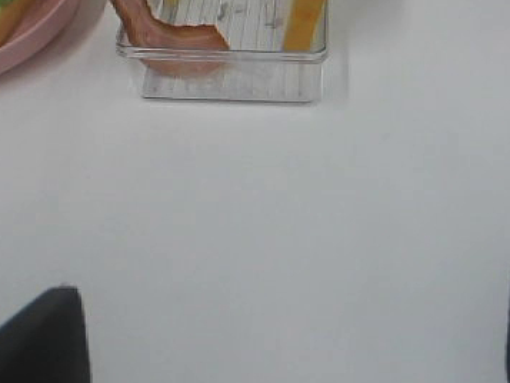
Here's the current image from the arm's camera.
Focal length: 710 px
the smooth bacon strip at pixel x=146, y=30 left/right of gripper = Left.
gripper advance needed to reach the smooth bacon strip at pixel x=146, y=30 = 34.5 cm.
